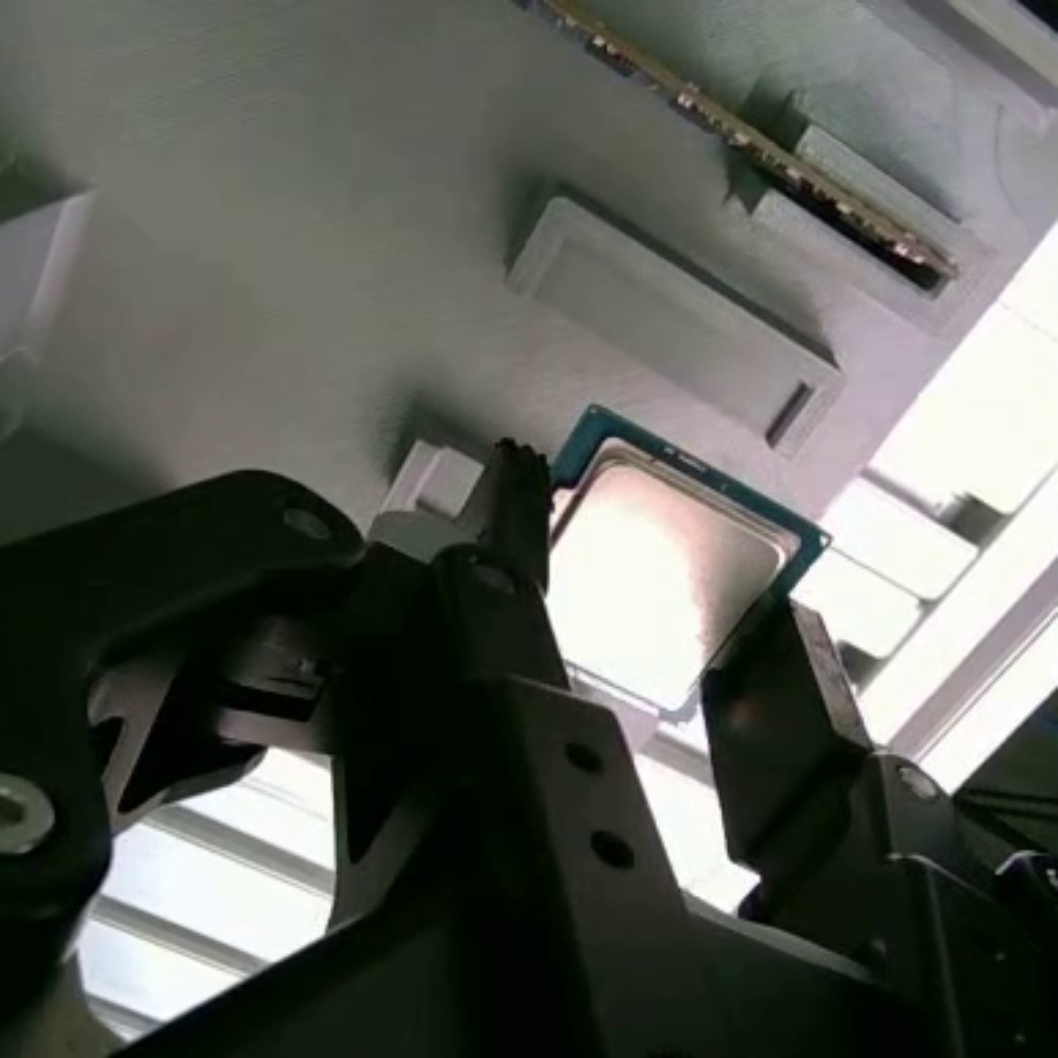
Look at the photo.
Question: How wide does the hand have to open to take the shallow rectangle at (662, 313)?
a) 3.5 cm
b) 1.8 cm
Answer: b) 1.8 cm

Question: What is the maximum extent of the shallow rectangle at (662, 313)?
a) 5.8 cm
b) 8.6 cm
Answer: a) 5.8 cm

